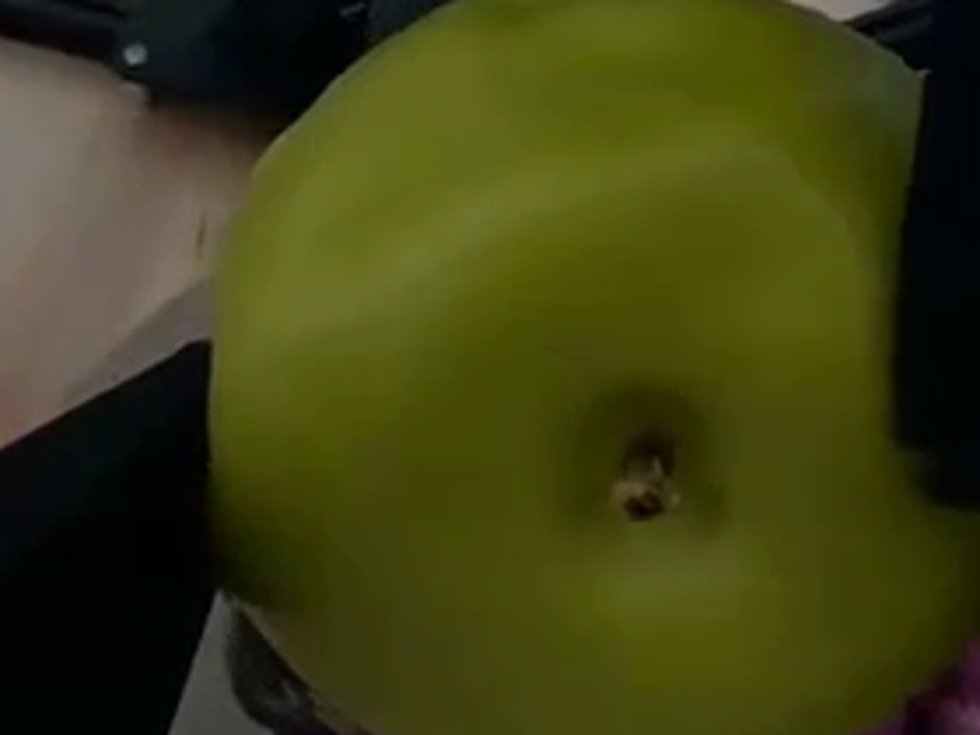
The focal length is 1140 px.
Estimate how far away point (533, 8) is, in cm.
9.3
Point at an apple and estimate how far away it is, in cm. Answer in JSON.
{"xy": [600, 565], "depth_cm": 8.5}
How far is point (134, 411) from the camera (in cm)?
8.7
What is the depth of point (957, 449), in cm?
8.2
